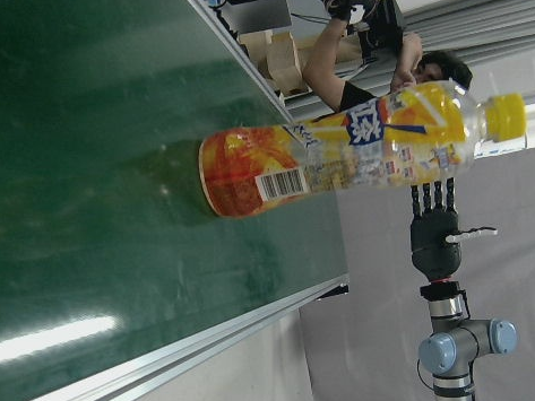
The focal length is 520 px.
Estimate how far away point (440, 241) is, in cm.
119.1
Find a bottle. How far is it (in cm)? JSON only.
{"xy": [417, 134], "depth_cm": 33.1}
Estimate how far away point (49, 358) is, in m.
0.18
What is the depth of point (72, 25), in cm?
22.1
